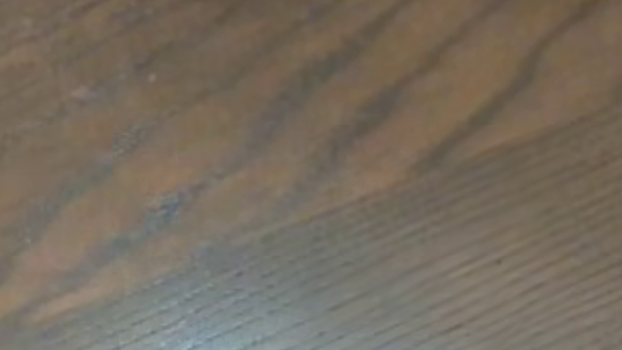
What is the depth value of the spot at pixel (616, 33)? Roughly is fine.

8 in

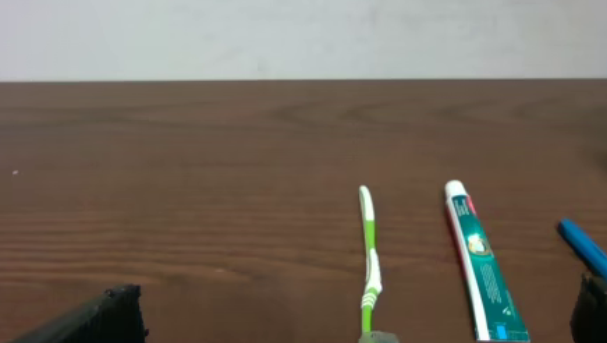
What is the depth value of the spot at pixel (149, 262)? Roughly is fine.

14 in

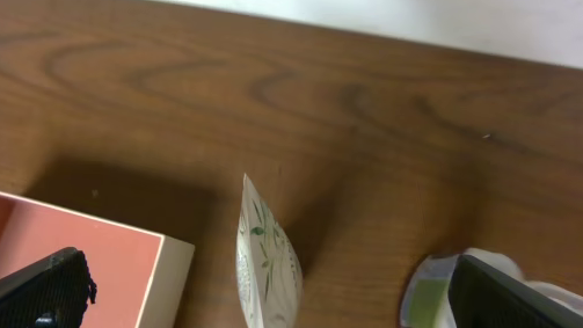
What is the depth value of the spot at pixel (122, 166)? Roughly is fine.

14 in

